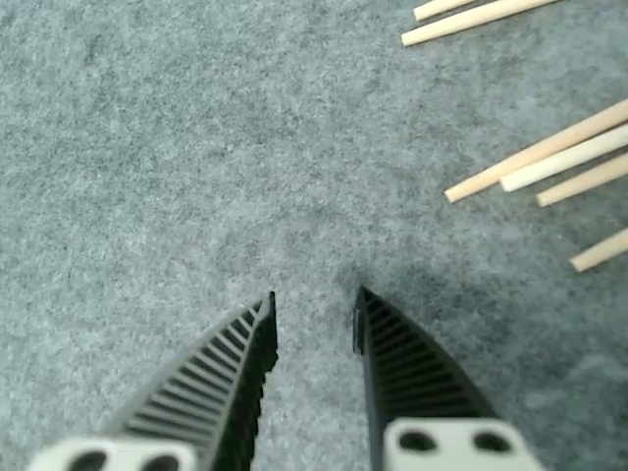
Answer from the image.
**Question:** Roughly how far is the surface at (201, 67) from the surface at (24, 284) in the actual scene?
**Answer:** approximately 120 millimeters

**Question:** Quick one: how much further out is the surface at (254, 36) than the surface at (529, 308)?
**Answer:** approximately 50 millimeters

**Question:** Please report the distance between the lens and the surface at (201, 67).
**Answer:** approximately 185 millimeters

